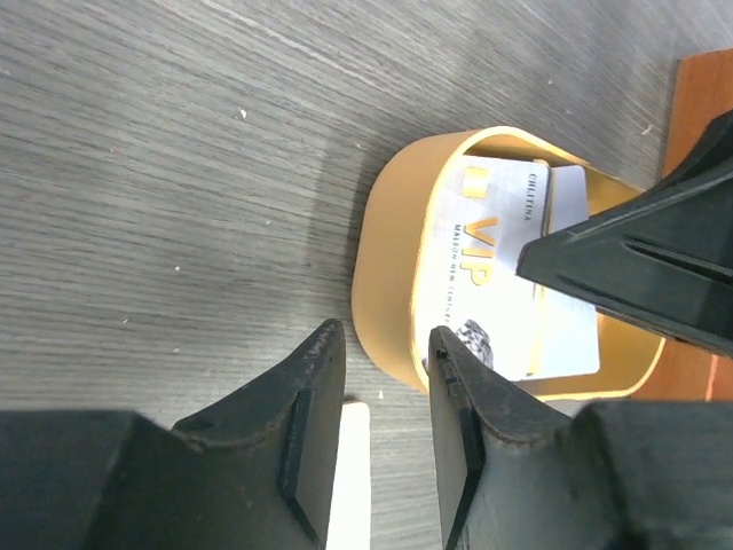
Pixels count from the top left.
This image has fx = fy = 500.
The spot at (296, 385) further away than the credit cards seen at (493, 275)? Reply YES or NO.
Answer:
NO
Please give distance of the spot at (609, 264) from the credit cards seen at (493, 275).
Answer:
4.3 centimeters
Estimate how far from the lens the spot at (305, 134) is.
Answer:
17.2 centimeters
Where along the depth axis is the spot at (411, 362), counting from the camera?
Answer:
15.9 centimeters
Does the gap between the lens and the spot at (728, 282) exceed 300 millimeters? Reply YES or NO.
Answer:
NO
